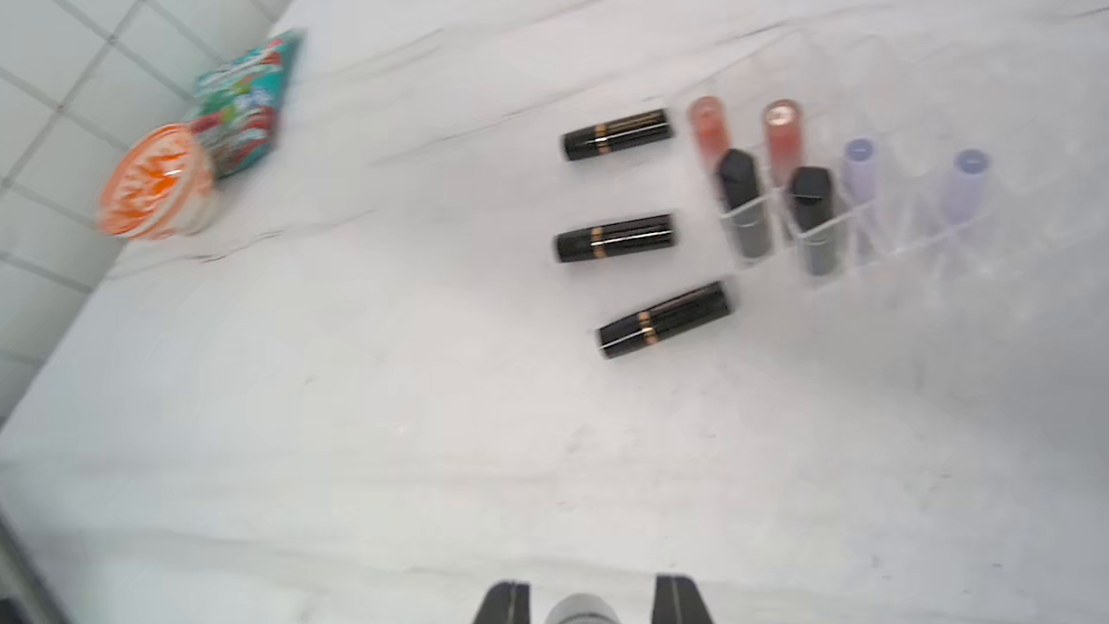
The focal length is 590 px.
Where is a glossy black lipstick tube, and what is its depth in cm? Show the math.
Position in the image: (663, 320)
Edges: (600, 345), (726, 296)
Size in pixels = sqrt((726 - 600)^2 + (345 - 296)^2) = 135 px
Actual size: about 7.9 cm
Depth = focal length * actual size / size in pixels = 590 * 7.9 / 135 = 34.5 cm
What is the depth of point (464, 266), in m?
0.44
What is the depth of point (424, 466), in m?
0.38
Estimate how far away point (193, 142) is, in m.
0.55
